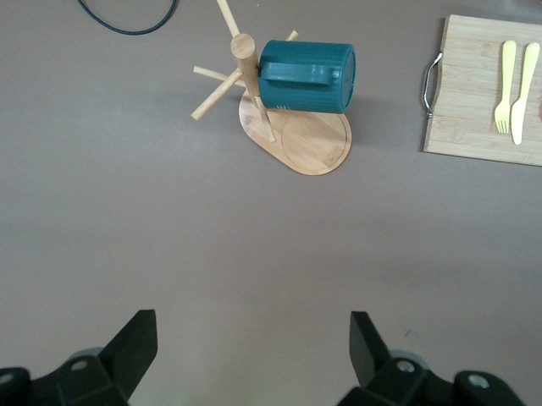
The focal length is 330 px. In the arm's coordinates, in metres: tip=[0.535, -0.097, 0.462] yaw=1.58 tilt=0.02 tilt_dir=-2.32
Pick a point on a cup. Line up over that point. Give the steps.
Cup: at (306, 76)
Spot straight below the gripper: (271, 220)
Gap right in the picture ≈ 0.045 m
Gap up in the picture ≈ 0.184 m
Picture right, in the arm's axes = (cos(yaw), sin(yaw)) = (cos(1.58), sin(1.58)) = (-0.009, 1.000)
Picture up, in the arm's axes = (-sin(yaw), cos(yaw)) = (-1.000, -0.009)
Move = gap right × picture right + gap up × picture up = 0.045 × (-0.009, 1.000) + 0.184 × (-1.000, -0.009) = (-0.184, 0.043) m
Goal = tip + move = (0.535, -0.097) + (-0.184, 0.043) = (0.351, -0.054) m
Length of the move = √((-0.184)² + 0.043²) = 0.189 m
Lined up already (within 0.02 m)? 0.189 ≥ 0.02, so no
